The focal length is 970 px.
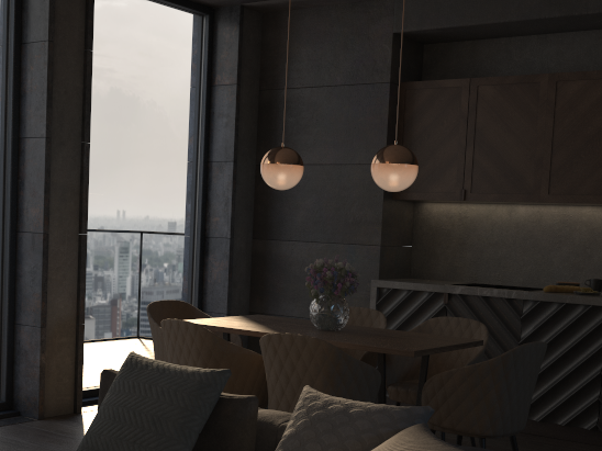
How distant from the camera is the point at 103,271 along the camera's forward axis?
693cm

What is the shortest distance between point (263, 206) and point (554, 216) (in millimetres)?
2264

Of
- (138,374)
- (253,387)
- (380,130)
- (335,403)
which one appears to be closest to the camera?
(335,403)

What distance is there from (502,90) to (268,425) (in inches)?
160

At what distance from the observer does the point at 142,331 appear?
728cm

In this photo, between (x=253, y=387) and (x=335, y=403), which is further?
(x=253, y=387)

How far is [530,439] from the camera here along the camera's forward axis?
6342 mm

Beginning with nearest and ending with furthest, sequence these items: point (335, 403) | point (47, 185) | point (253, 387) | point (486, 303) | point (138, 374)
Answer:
point (335, 403)
point (138, 374)
point (253, 387)
point (47, 185)
point (486, 303)

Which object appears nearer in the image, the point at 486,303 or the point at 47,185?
the point at 47,185

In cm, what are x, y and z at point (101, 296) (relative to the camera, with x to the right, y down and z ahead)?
(-144, 51, 692)

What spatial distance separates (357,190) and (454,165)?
0.75 metres

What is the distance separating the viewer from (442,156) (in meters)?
7.18

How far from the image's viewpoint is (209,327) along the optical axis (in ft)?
16.9

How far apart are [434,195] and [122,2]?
264 centimetres

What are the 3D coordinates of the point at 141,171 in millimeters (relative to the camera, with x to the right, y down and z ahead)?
(-1190, -399, 7220)

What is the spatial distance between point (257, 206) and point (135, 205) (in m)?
1.15

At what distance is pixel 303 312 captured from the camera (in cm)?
764

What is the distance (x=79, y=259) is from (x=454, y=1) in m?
3.16

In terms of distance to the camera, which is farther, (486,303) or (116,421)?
(486,303)

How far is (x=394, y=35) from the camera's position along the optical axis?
7.31 meters

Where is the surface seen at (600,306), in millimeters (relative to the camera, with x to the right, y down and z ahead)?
(1899, 523, 6280)

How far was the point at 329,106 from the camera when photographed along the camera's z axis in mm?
7569

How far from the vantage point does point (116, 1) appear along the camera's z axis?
6.97 m
